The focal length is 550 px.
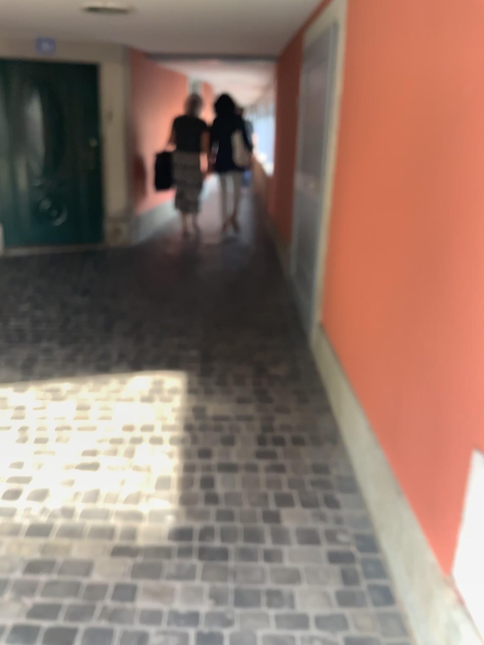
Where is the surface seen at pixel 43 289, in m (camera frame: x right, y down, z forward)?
(-1.62, -0.21, 4.50)

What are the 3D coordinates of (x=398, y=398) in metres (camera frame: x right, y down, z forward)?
(0.55, 0.29, 1.91)

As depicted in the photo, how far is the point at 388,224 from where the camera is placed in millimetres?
2086

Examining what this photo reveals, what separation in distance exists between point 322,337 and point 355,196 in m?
0.98

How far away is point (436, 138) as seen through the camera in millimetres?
1606

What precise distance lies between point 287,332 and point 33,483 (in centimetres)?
205

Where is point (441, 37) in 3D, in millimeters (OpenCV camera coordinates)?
(579, -804, 1592)

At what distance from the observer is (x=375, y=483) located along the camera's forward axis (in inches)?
82.1

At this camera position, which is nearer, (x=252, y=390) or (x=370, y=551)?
(x=370, y=551)

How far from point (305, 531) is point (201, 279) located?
3066mm

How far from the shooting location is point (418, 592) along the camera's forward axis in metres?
1.58

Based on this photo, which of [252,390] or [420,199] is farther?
[252,390]

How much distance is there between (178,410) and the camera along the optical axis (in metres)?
2.78

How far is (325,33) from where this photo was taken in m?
3.43

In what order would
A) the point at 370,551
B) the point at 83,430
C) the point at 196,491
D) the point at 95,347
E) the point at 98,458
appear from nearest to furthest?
the point at 370,551
the point at 196,491
the point at 98,458
the point at 83,430
the point at 95,347

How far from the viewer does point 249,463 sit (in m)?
2.39

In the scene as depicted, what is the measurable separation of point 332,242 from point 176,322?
132 cm

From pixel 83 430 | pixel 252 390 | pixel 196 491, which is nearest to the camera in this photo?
pixel 196 491

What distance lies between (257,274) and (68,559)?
136 inches

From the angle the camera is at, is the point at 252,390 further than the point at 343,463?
Yes

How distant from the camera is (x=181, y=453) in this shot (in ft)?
7.99

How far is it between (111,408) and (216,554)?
1111 millimetres

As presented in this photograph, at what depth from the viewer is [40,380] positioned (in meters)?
3.04
